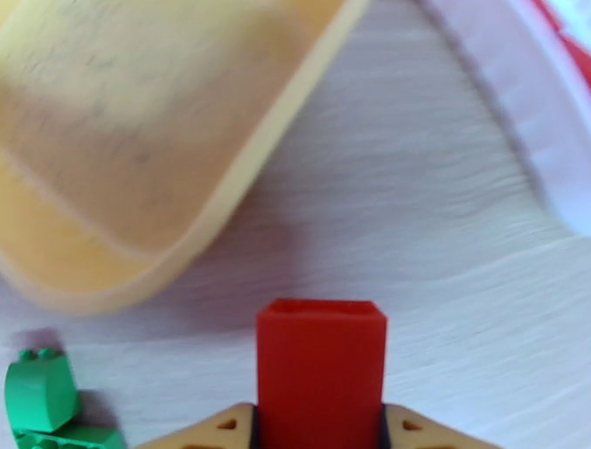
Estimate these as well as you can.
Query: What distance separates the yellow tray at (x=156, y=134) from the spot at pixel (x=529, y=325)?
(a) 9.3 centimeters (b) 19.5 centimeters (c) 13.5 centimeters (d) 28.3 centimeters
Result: (b) 19.5 centimeters
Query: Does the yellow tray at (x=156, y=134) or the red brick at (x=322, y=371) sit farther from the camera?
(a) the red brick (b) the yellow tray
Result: (b) the yellow tray
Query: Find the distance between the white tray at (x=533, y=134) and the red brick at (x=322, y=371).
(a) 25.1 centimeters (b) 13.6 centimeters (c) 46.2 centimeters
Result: (b) 13.6 centimeters
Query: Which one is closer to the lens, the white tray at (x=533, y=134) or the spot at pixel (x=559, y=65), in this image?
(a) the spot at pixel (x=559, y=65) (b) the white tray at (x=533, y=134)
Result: (a) the spot at pixel (x=559, y=65)
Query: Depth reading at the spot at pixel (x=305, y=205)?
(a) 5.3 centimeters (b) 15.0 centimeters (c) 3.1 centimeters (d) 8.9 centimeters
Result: (b) 15.0 centimeters
